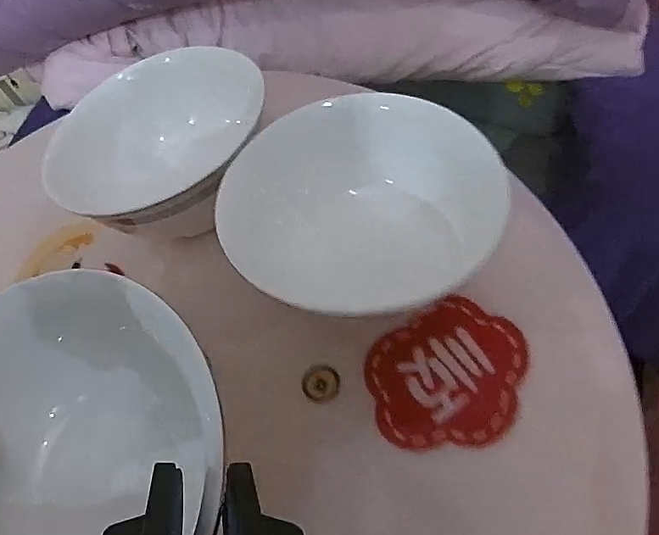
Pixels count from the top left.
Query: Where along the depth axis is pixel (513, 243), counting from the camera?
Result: about 252 millimeters
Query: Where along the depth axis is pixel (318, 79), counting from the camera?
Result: about 353 millimeters
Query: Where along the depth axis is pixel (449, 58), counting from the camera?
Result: about 552 millimeters
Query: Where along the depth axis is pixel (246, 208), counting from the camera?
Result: about 217 millimeters
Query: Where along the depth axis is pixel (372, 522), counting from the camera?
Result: about 192 millimeters
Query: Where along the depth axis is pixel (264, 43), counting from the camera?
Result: about 610 millimeters
